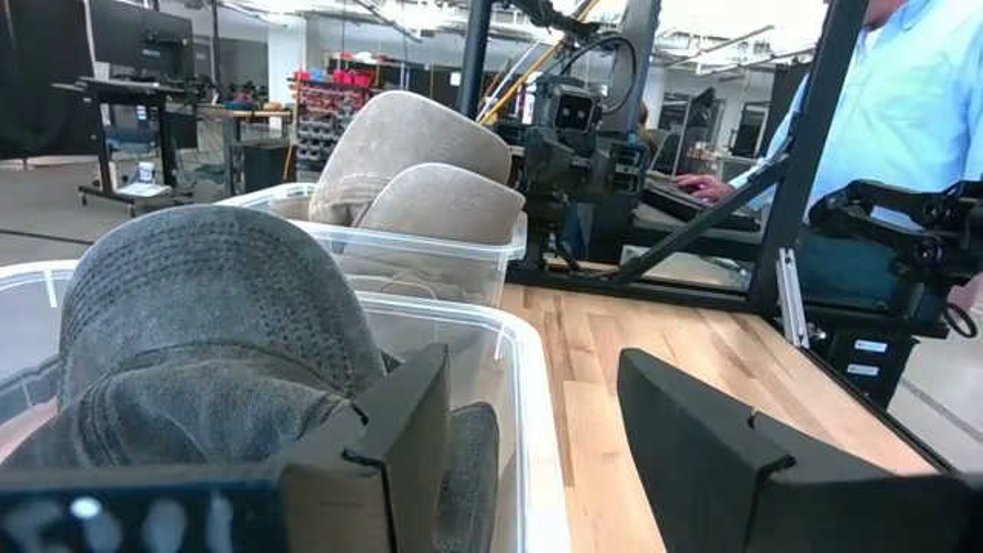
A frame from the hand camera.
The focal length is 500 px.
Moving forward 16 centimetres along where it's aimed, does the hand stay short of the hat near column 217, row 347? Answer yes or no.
no
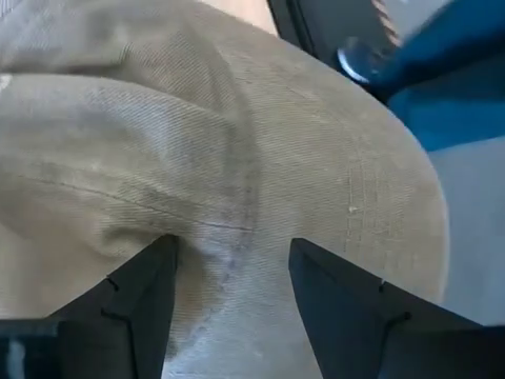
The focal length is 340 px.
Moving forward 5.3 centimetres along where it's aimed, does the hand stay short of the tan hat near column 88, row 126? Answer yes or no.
no
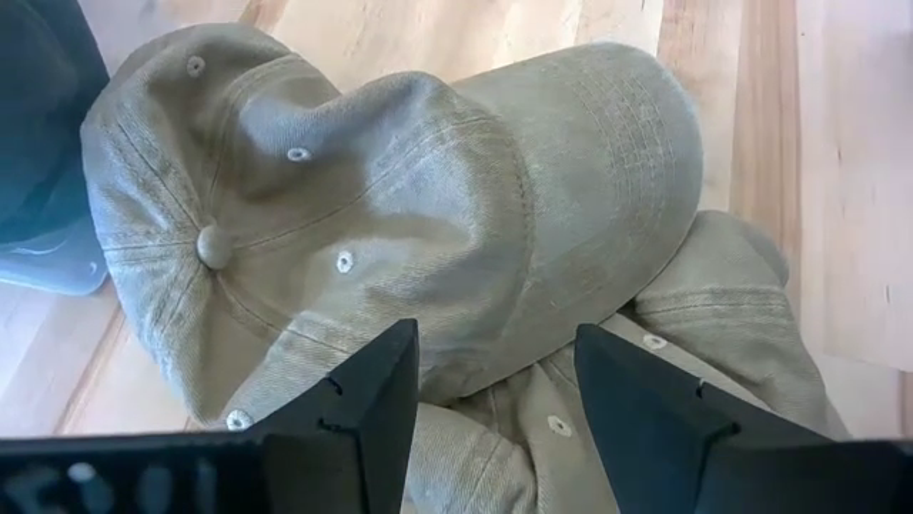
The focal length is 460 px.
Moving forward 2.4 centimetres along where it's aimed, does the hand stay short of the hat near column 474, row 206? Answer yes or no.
yes
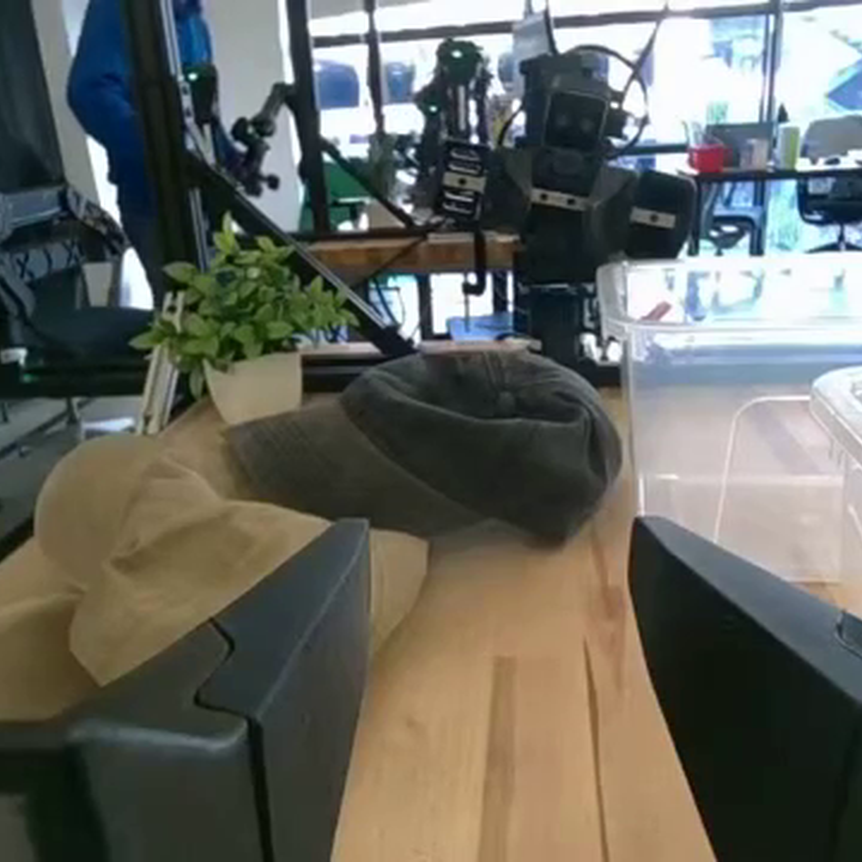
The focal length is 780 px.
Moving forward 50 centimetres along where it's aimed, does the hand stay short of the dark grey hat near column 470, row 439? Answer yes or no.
no
